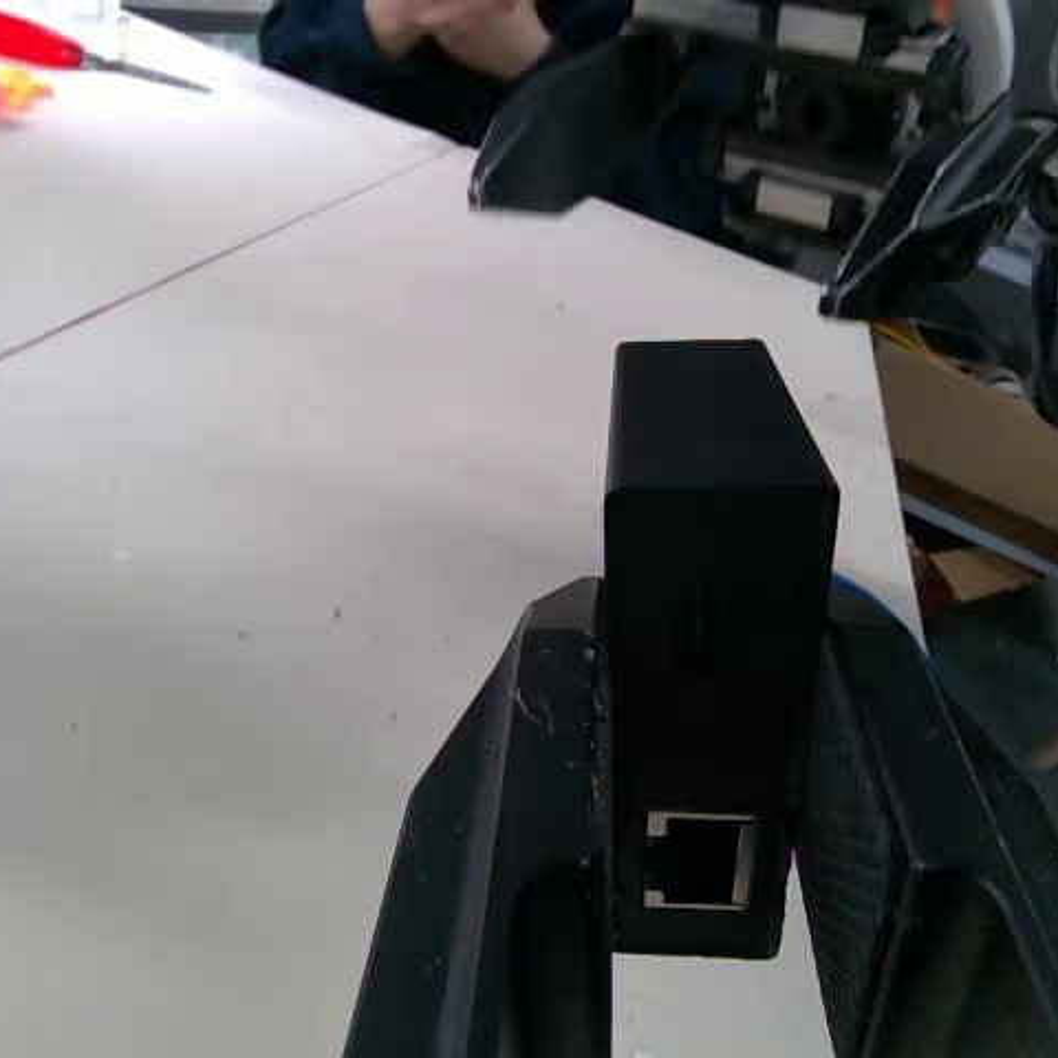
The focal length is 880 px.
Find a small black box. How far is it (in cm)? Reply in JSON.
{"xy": [724, 494], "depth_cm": 7.4}
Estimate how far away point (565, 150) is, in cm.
16.9
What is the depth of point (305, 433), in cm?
35.0
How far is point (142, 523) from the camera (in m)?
0.283
